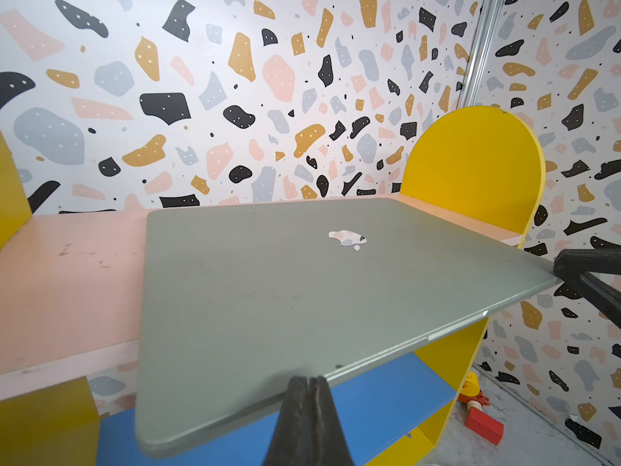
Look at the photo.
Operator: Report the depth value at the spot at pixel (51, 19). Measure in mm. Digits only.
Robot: 269
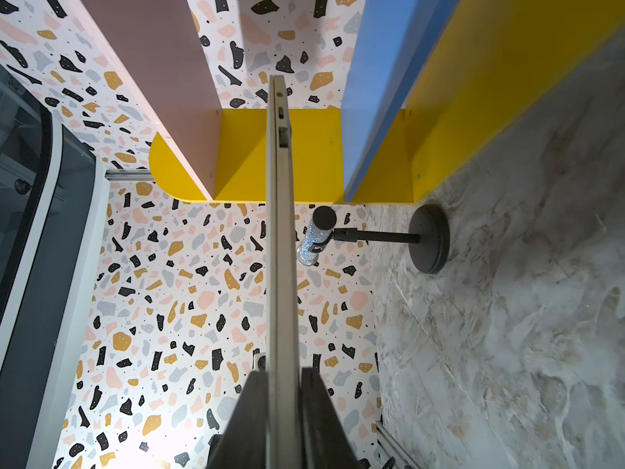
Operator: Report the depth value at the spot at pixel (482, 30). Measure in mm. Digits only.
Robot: 350
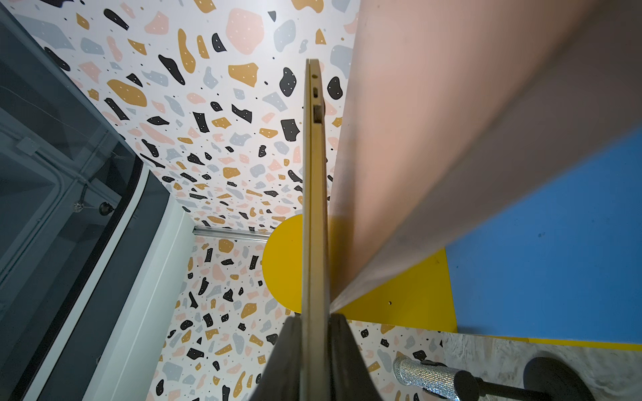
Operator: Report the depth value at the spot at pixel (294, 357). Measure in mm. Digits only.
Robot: 63
